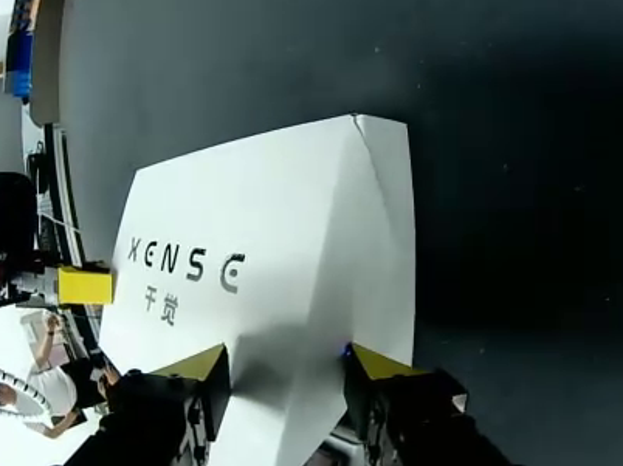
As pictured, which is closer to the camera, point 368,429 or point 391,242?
point 368,429

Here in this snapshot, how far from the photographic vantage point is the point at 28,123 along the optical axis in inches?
63.95

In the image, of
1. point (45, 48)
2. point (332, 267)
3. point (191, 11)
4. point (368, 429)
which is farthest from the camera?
point (45, 48)

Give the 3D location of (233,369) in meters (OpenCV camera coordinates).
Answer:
(-0.029, 0.051, 0.113)

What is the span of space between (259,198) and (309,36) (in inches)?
3.85

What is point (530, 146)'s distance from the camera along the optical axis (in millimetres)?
103

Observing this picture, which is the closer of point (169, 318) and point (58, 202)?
point (169, 318)

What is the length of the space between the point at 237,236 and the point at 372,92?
8.9cm

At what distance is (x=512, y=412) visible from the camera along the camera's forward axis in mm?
122

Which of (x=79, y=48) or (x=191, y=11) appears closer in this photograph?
(x=191, y=11)

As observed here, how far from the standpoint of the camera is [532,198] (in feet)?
0.350

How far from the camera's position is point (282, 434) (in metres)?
0.095

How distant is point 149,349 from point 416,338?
0.467 feet

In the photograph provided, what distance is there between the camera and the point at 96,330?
1.088m

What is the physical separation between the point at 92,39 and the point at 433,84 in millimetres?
547

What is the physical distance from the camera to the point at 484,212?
0.121m

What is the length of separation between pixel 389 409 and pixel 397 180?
0.088 meters

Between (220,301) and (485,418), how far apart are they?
0.475 feet

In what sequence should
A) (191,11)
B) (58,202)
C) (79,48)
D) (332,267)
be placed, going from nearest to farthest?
(332,267) → (191,11) → (79,48) → (58,202)

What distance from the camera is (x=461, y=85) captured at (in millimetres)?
114

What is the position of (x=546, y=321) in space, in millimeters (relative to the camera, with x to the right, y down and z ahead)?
(101, 37, 109)

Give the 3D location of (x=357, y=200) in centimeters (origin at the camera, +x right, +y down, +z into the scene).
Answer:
(1.6, -1.1, 11.2)

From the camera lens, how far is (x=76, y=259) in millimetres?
1061
